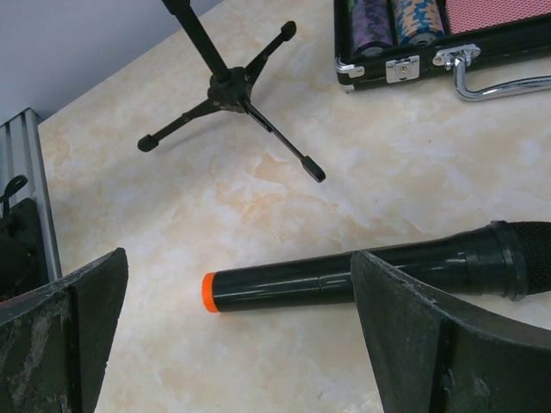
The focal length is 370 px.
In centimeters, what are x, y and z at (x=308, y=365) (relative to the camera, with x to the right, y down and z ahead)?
(2.3, 11.4, 26.7)

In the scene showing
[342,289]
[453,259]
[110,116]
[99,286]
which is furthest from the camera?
[110,116]

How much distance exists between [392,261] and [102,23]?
21.31 inches

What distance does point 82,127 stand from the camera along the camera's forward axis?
50.2cm

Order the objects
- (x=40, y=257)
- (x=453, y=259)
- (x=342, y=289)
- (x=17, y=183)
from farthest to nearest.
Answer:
(x=17, y=183) → (x=40, y=257) → (x=342, y=289) → (x=453, y=259)

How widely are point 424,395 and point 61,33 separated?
0.629 meters

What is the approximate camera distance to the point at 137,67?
1.755 feet

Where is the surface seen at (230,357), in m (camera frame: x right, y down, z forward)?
(-0.035, 0.117, 0.285)

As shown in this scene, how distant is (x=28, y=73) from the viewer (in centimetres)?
53.4

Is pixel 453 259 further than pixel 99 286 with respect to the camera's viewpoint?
Yes

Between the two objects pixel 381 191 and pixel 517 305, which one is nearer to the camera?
pixel 517 305

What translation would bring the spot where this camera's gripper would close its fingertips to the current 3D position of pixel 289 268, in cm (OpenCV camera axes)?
(2.5, 2.4, 12.5)

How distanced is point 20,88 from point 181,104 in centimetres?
29.0

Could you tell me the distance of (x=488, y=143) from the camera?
315 millimetres

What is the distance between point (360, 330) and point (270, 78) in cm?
29.7

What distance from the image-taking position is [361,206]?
319mm

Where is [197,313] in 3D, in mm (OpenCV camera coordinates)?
(-66, 91, 311)

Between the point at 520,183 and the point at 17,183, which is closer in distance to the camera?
the point at 520,183

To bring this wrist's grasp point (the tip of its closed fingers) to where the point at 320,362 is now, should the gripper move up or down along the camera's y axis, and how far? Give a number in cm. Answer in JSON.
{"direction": "down", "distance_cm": 8.9}

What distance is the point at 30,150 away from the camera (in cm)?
50.4

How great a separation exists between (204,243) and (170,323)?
0.077 meters

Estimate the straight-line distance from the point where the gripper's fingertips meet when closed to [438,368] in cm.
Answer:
8.2

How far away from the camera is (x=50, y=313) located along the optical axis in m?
0.086

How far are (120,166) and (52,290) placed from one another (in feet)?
1.216

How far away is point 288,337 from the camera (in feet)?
0.920

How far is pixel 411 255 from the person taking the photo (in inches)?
9.79

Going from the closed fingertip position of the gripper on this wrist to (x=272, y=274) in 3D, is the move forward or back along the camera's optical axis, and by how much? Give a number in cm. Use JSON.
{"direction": "forward", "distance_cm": 12.7}
